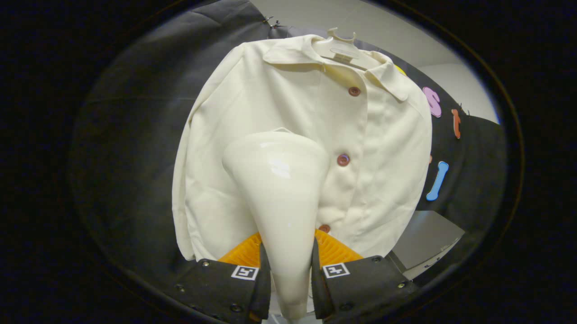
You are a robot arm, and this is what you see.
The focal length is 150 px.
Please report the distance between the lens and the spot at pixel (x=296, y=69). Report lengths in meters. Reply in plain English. From the lens, the spot at pixel (x=296, y=69) is about 0.137 meters away.
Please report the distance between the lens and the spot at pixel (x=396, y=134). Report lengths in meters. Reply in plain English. From the lens, the spot at pixel (x=396, y=134) is about 0.157 meters away.
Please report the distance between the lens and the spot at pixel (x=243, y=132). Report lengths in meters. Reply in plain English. From the lens, the spot at pixel (x=243, y=132) is about 0.145 meters away.
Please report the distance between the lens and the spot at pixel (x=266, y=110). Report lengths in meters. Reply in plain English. From the lens, the spot at pixel (x=266, y=110) is about 0.151 meters away.
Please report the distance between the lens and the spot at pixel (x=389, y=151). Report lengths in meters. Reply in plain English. From the lens, the spot at pixel (x=389, y=151) is about 0.159 meters away.
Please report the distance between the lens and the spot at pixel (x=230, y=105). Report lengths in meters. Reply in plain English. From the lens, the spot at pixel (x=230, y=105) is about 0.145 meters away.
